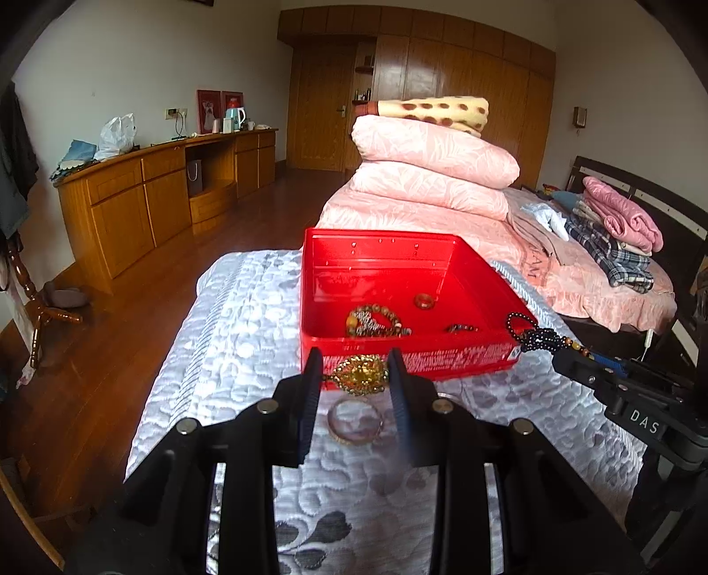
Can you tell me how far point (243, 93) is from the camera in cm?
226.6

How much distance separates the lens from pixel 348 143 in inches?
138.35

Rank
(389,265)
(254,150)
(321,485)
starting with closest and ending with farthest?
(321,485) < (389,265) < (254,150)

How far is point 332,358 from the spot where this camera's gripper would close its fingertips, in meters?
0.092

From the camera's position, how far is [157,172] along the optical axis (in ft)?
3.822

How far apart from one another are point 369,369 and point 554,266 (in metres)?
0.971

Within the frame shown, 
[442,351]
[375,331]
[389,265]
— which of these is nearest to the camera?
[442,351]

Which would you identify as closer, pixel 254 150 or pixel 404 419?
pixel 404 419

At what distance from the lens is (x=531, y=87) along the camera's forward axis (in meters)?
2.177

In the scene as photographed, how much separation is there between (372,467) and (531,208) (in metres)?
1.364

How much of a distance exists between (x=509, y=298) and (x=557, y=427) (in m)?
0.171

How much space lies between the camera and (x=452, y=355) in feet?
0.785

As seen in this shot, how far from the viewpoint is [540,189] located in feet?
9.088

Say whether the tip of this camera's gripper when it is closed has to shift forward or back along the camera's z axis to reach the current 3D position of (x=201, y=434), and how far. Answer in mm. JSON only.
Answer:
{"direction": "back", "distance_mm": 70}

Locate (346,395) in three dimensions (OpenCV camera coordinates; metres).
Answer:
(-0.009, 0.099, 0.242)

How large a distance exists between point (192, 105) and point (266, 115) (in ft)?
4.796

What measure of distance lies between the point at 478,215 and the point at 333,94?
340.8cm

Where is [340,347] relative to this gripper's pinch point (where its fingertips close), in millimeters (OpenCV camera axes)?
(-11, 10, 81)

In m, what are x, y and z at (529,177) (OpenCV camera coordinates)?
(2.299, -1.499, 2.852)

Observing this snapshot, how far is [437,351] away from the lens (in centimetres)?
23.2

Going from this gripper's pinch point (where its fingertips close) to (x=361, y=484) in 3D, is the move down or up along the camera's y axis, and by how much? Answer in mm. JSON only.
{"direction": "down", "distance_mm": 114}

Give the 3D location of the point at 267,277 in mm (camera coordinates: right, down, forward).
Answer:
(-132, -19, 394)

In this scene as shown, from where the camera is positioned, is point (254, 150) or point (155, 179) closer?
point (155, 179)

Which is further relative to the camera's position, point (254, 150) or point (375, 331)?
point (254, 150)

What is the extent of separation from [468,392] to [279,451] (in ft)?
0.793

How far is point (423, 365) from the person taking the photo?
241mm

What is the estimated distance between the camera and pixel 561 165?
2.235 meters
